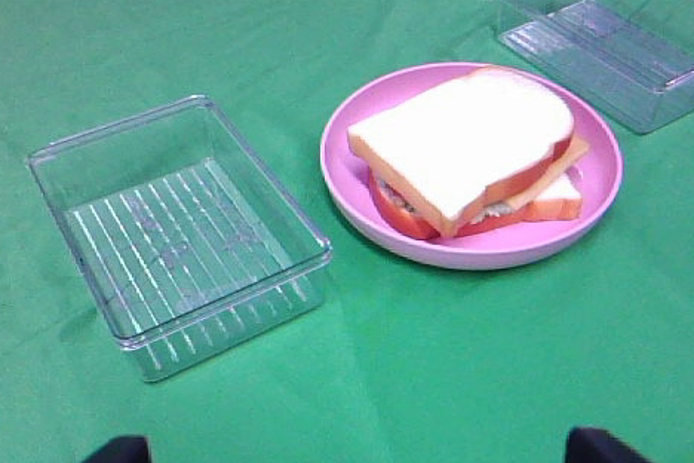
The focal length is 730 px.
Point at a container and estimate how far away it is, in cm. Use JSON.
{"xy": [197, 255], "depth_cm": 49.4}
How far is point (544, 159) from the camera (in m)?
0.487
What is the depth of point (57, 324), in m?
0.458
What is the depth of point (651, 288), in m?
0.471
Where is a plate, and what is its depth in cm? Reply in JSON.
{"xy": [524, 242], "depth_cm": 48.9}
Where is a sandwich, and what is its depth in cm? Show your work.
Location: (473, 153)
Edges: (369, 168), (575, 135)
Size in pixels = sqrt((575 - 369)**2 + (168 - 135)**2) = 209 px
Real size ~ 14.3 cm
Distance from the camera = focal length * real size / size in pixels = 730 * 14.3 / 209 = 49.9 cm
